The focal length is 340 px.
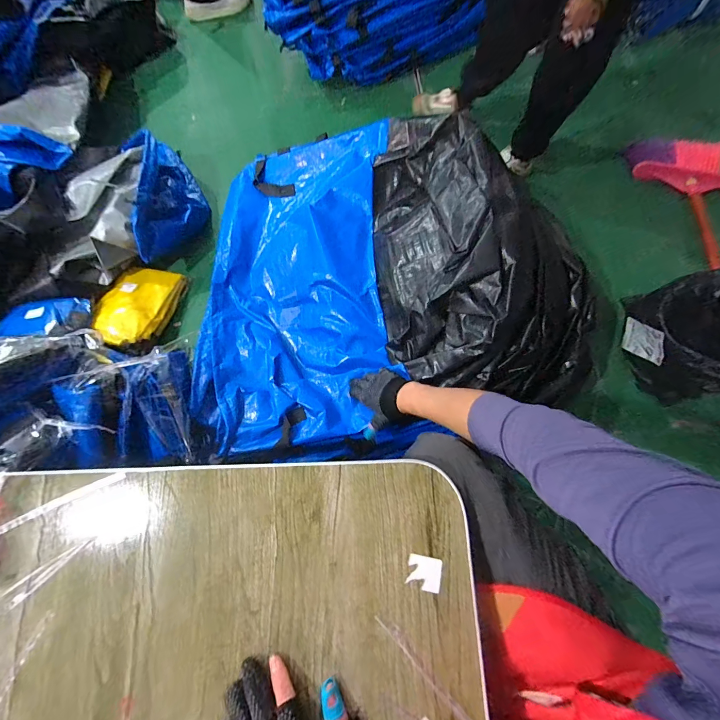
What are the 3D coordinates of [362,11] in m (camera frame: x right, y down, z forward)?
(0.006, -0.974, 0.960)

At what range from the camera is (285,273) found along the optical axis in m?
0.84

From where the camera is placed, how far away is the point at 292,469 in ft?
1.27

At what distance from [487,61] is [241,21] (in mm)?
953

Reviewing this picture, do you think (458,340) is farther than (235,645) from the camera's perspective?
Yes

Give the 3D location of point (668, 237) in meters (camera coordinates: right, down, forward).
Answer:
(0.854, -0.339, 0.950)

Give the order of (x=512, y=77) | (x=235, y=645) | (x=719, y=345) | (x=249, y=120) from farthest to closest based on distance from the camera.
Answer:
(x=249, y=120), (x=512, y=77), (x=719, y=345), (x=235, y=645)

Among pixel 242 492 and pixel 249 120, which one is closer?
pixel 242 492

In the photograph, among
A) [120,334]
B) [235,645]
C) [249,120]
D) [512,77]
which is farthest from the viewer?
[249,120]

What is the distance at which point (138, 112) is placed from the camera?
1231 millimetres

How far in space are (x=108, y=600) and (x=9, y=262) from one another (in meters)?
0.98

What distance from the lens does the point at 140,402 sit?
0.62 metres

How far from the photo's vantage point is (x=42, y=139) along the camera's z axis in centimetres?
92.8

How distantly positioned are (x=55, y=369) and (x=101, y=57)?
126.5 cm

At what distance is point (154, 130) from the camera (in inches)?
48.02

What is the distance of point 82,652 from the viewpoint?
13.62 inches

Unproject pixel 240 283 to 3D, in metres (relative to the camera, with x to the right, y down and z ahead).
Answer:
(-0.303, -0.193, 0.867)

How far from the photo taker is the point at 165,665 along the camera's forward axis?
34.1cm

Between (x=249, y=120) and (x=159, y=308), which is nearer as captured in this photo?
(x=159, y=308)

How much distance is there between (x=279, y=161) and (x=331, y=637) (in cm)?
94.2

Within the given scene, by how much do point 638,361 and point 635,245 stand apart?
41.5cm

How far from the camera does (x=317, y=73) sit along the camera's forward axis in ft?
3.58

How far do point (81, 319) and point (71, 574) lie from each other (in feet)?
2.32
